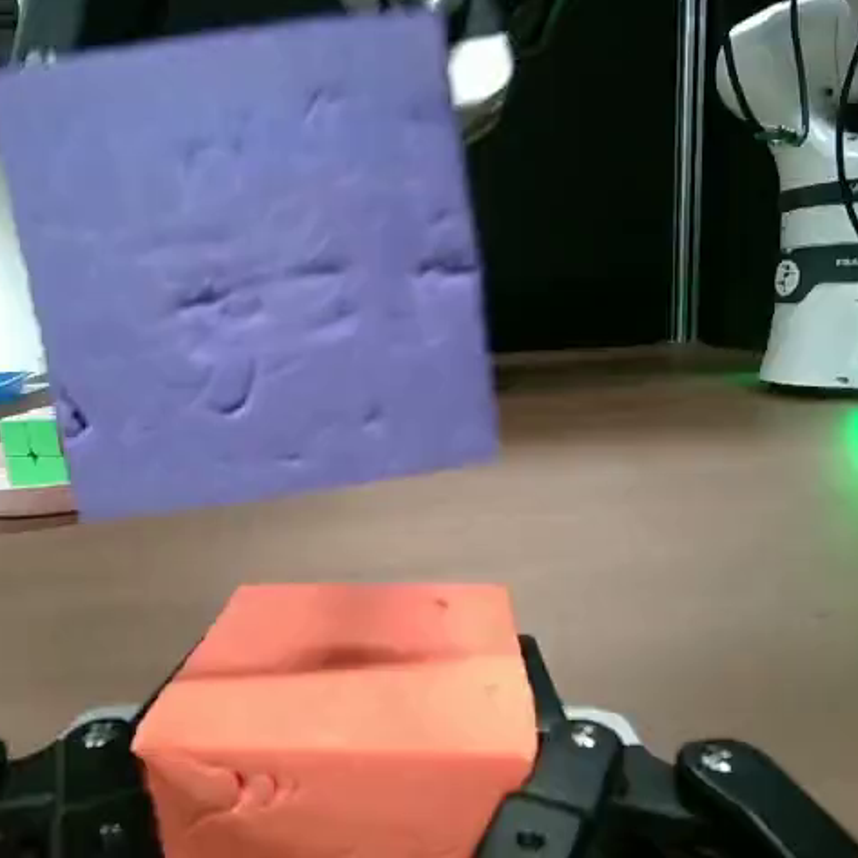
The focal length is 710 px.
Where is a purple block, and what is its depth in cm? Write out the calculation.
Position in the image: (251, 262)
Edge pixels: (211, 33), (285, 491)
Span in pixels = sqrt((285 - 211)^2 + (491 - 33)^2) = 464 px
Physical span: about 5.8 cm
Distance from the camera = focal length * physical span / span in pixels = 710 * 5.8 / 464 = 8.9 cm
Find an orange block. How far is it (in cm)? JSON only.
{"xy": [340, 713], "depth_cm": 10.9}
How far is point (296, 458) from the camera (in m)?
0.090
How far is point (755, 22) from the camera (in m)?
0.661
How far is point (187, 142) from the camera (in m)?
0.085
